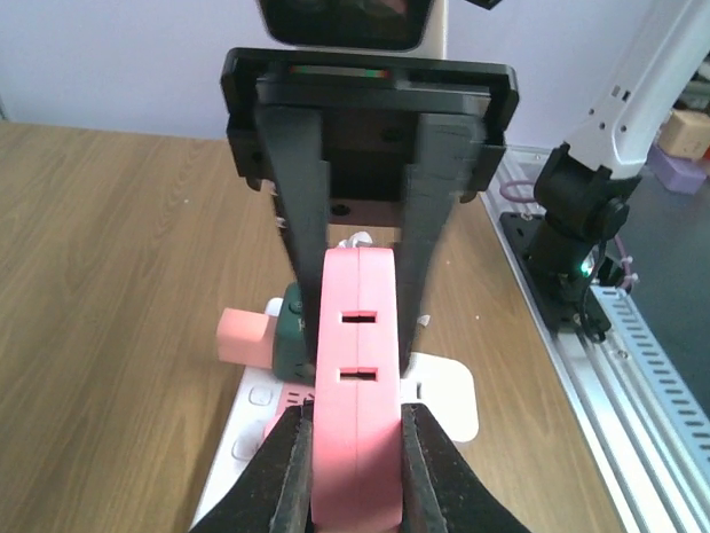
The vector from the strip located at column 252, row 406 to the spot at pixel column 313, row 166 has a length of 9.4 inches.
The camera sees the strip located at column 252, row 406 at a depth of 12.9 inches.
The photo places the plug located at column 355, row 371 at a depth of 3.5 inches.
Between the plug located at column 355, row 371 and the spot at pixel column 220, row 441, the distance is 11.4 inches.
The spot at pixel column 220, row 441 appears at a camera distance of 13.2 inches.
